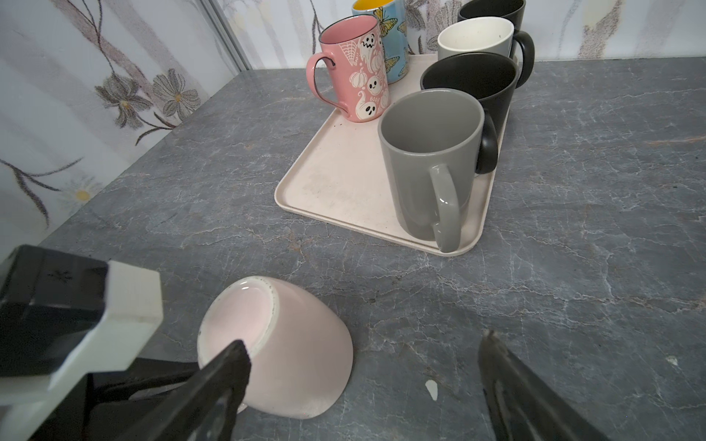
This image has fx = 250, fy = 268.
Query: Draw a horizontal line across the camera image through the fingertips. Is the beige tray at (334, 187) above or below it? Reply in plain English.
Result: The beige tray at (334, 187) appears above the fingertips in the camera image.
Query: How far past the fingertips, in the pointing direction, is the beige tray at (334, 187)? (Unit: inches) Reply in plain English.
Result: Ignoring sideways offset, the beige tray at (334, 187) is ahead of the fingertips along the gripper's pointing direction by 10.2 in.
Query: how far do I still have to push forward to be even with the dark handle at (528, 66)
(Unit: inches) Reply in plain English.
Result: Moving straight along its axis, the tool tip reaches the level of the dark handle at (528, 66) after 11.6 in.
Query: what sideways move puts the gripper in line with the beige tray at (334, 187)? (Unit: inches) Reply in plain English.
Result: To line the gripper up with the beige tray at (334, 187), it needs to move 1.3 in to the left.
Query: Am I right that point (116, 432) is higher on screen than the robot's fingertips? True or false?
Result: False.
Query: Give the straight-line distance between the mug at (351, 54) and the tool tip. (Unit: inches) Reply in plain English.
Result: The gap between the jaw tips and the mug at (351, 54) is about 13.6 in.
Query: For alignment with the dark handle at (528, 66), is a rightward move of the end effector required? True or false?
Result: True
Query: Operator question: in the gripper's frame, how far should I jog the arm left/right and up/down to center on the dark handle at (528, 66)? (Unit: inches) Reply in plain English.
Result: The sideways and vertical offset from the gripper's axis to the dark handle at (528, 66) is 8.4 in to the right and 3.9 in up.
